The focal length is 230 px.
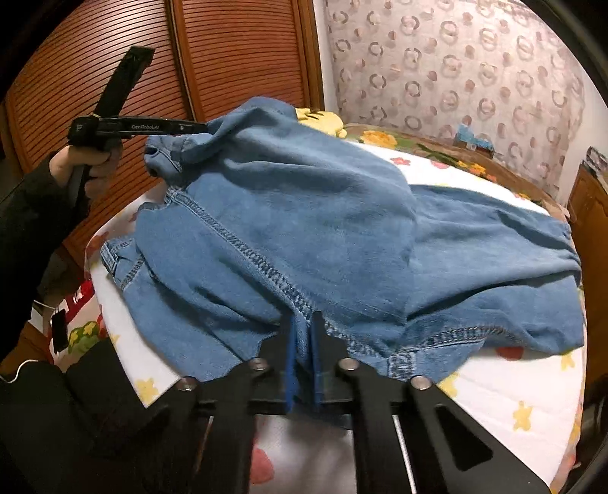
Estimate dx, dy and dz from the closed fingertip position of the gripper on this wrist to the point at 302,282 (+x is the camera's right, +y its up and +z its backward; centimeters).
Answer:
(-0.1, 2.2, -2.0)

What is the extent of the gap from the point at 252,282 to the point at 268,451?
0.337 ft

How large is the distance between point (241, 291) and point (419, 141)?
4.487 ft

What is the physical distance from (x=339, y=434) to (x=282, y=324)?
65 mm

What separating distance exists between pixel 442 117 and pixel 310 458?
2.13 metres

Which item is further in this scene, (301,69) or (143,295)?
(301,69)

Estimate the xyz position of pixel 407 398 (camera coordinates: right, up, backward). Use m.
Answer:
(0.036, -0.047, -0.065)

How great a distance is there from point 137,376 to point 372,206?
221mm

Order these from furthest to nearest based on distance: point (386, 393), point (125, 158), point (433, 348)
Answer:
1. point (125, 158)
2. point (433, 348)
3. point (386, 393)

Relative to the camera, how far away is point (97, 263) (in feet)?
0.77

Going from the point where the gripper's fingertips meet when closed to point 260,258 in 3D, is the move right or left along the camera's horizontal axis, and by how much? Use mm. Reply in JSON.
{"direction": "left", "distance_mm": 30}

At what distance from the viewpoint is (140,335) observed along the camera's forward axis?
157 mm

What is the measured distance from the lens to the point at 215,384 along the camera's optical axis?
0.07 m

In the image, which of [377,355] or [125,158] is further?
[125,158]

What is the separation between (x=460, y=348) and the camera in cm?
12.0

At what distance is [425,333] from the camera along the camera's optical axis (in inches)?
5.21

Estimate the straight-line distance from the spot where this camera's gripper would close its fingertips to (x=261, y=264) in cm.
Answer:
5.2

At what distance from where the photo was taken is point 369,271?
5.80 inches

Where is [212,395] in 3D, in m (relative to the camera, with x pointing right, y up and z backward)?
(-0.030, -0.046, -0.066)

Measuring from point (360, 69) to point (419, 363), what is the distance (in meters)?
2.29

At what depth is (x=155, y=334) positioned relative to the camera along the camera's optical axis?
144 millimetres

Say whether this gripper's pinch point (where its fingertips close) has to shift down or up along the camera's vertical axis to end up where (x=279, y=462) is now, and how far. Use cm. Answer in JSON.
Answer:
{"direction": "down", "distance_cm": 6.3}

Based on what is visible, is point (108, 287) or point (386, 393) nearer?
point (386, 393)

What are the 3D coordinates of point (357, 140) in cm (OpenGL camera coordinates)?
(28.3, 60.8, -108.1)

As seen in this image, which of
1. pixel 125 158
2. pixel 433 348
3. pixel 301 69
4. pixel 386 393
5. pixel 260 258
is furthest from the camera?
pixel 301 69

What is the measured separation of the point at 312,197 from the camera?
19.2 cm

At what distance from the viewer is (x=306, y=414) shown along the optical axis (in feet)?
0.34
